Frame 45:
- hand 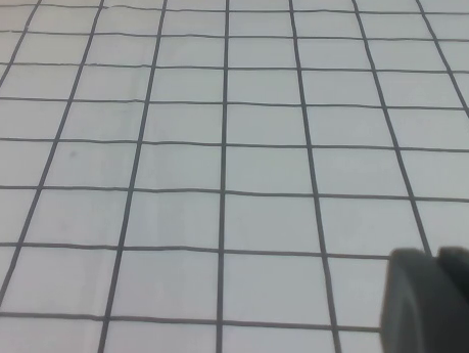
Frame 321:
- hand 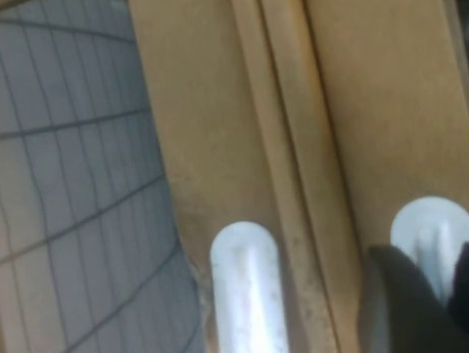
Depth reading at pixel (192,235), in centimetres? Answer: It's roughly 14.0 centimetres from the lens.
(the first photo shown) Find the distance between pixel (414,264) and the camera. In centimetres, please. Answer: 10.7 centimetres from the camera.
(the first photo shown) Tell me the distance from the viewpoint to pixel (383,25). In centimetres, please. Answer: 44.7 centimetres from the camera.
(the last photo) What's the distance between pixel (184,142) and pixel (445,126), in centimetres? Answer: Around 5.4 centimetres, point to point.
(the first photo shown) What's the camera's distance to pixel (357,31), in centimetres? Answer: Estimated at 43.9 centimetres.
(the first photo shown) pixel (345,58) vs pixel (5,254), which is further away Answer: Pixel (345,58) is further.
